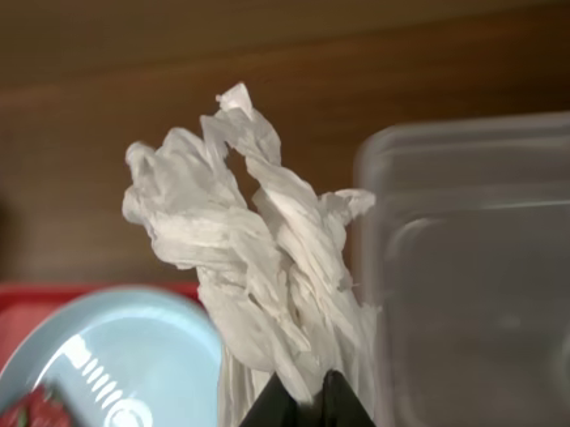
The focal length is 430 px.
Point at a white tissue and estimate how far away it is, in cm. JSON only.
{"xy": [294, 324], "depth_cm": 9.9}
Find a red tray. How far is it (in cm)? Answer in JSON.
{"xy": [11, 308], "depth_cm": 31.6}
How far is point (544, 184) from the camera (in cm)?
29.5
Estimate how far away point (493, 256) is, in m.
0.291
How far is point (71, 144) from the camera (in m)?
0.357
